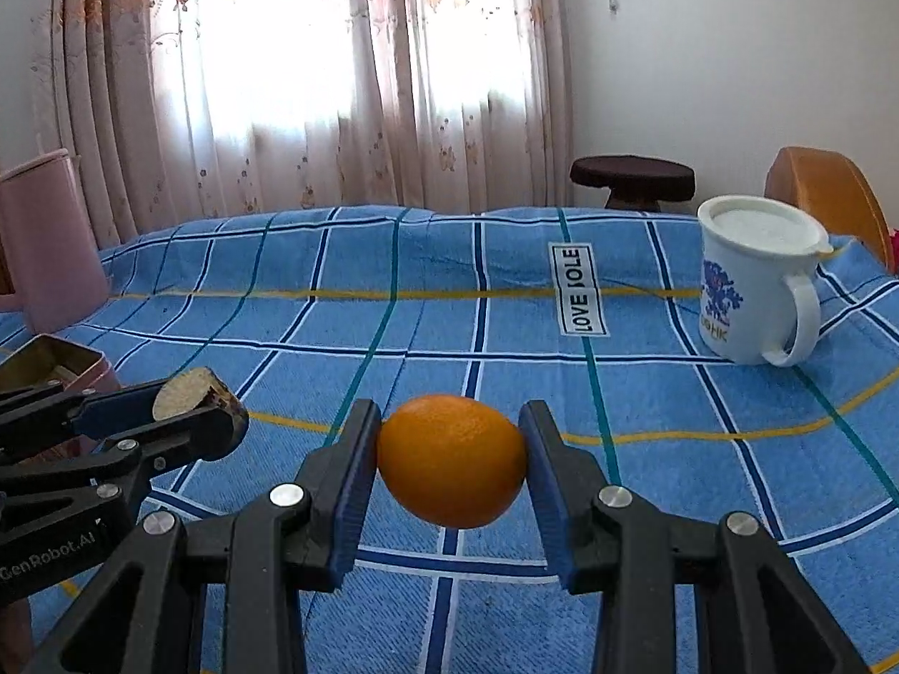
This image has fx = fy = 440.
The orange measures 3.7 cm across.
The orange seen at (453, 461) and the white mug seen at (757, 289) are 23.3 cm apart.
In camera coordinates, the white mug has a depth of 22.3 cm.
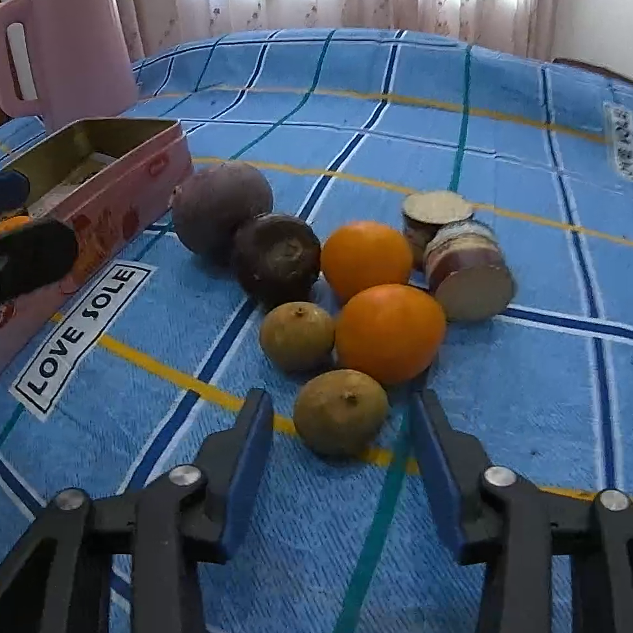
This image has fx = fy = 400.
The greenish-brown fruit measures 2.7 cm across.
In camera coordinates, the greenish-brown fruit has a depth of 11.0 cm.
